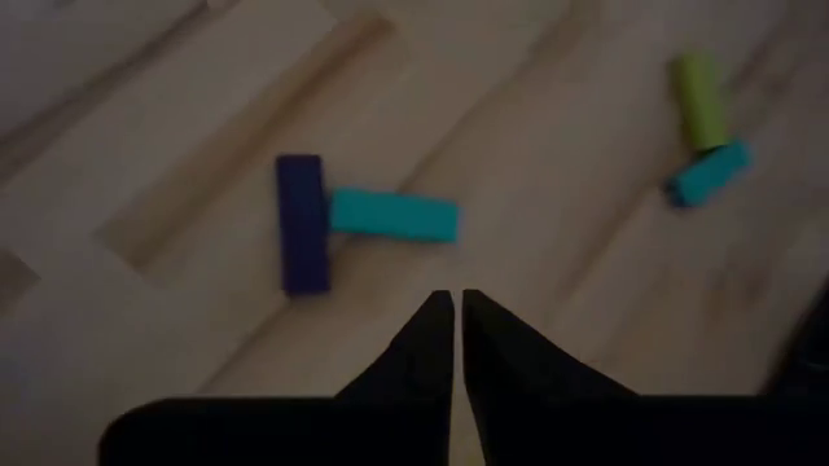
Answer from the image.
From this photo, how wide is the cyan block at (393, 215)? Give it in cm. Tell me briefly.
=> For the cyan block at (393, 215), the width is 2.5 centimetres.
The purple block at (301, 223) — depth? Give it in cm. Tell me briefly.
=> The purple block at (301, 223) appears at a camera distance of 22.4 centimetres.
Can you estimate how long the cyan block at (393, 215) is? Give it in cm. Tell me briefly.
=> Judging from the image, the cyan block at (393, 215) is about 7.5 centimetres long.
